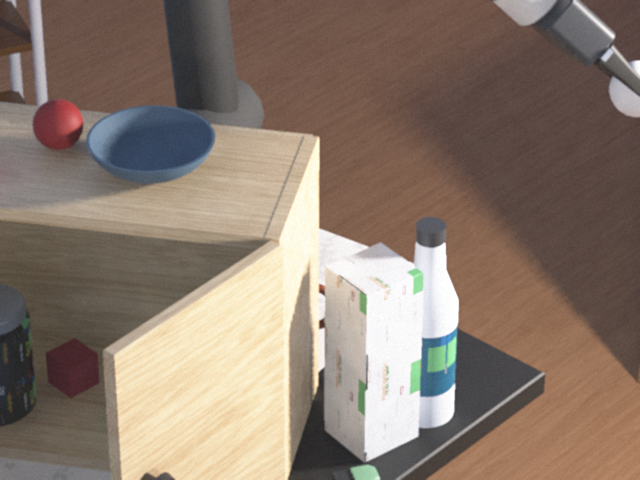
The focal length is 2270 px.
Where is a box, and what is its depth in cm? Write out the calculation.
Location: (372, 351)
Edges: (372, 458), (374, 245)
Size in the image = √((374 − 372)² + (458 − 245)²) = 213 px
Real size ≈ 22.1 cm
Distance from the camera = focal length × real size / size in the image = 2270 × 22.1 / 213 = 235.5 cm
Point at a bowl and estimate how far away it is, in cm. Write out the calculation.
Location: (150, 143)
Edges: (87, 144), (213, 144)
Size in the image = 213 − 87 = 126 px
Real size ≈ 12.0 cm
Distance from the camera = focal length × real size / size in the image = 2270 × 12.0 / 126 = 216.2 cm
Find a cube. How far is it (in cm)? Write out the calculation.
Location: (72, 367)
Edges: (61, 345), (85, 390)
Size in the image = √((85 − 61)² + (390 − 345)²) = 51 px
Real size ≈ 5.3 cm
Distance from the camera = focal length × real size / size in the image = 2270 × 5.3 / 51 = 235.9 cm
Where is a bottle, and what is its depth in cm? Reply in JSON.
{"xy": [436, 325], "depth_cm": 227.4}
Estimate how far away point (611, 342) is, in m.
3.809
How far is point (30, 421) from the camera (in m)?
2.330
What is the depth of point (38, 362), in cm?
241.3
